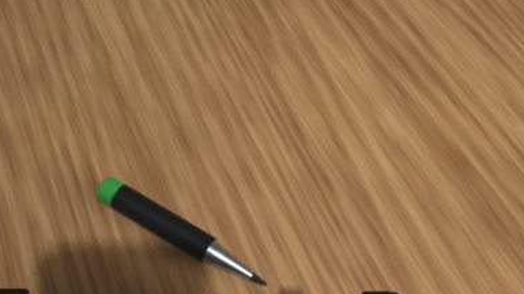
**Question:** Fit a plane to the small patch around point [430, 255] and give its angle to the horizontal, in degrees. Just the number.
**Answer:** 0

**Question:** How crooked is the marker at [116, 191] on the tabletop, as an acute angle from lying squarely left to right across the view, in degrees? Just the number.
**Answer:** 30

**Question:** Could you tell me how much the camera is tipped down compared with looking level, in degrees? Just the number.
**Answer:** 59

